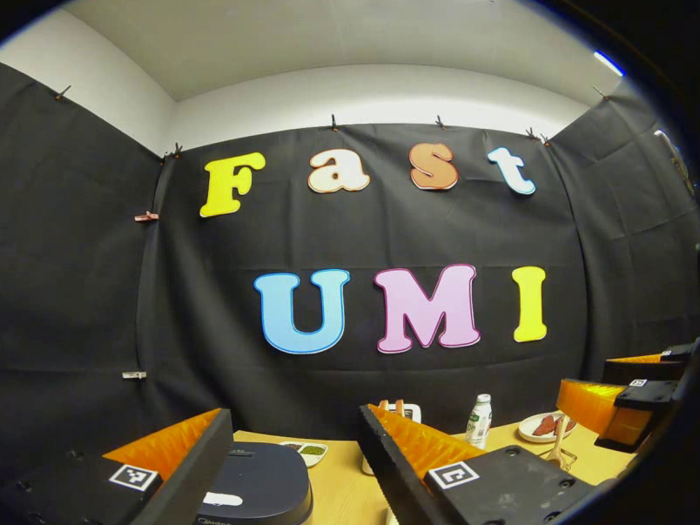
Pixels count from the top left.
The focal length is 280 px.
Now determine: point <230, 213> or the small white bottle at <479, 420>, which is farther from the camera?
point <230, 213>
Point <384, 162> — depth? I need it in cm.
~108.1 cm
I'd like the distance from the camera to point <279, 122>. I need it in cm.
~138.2 cm
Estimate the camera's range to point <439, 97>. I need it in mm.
~1292 mm
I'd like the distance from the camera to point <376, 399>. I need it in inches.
~32.8 in
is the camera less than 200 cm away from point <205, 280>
yes
